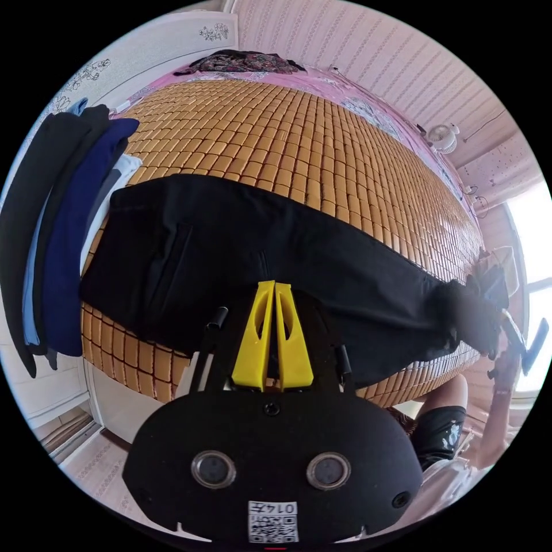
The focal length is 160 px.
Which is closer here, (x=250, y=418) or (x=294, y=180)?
(x=250, y=418)

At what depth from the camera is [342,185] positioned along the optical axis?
27.5 centimetres

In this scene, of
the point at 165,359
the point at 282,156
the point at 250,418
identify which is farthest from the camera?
the point at 282,156

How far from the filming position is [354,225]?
0.843 feet

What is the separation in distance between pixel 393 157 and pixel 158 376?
2.724 feet

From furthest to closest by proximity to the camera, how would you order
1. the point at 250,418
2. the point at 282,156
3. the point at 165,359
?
1. the point at 282,156
2. the point at 165,359
3. the point at 250,418

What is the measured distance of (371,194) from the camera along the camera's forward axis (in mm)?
292

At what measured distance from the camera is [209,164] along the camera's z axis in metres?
0.222

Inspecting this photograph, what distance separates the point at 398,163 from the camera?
0.376 meters

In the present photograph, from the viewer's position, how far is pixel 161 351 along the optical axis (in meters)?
0.168

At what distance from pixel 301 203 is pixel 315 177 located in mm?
97

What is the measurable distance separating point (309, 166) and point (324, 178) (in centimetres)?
3.9

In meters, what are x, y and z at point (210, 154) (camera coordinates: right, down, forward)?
(-0.123, -0.232, 0.226)

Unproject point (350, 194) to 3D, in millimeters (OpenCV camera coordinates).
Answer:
(144, -172, 274)

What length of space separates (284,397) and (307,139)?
440mm

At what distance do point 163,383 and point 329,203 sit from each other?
1.256 ft

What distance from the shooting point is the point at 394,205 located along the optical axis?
31.4 centimetres

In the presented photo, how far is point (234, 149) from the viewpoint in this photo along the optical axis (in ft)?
0.783

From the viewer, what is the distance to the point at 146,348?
0.541ft

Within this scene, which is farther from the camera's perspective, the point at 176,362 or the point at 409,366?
the point at 409,366

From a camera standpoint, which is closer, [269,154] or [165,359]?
[165,359]

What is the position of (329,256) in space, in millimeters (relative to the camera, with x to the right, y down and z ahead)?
(70, -34, 211)

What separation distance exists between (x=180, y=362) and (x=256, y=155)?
0.357 metres
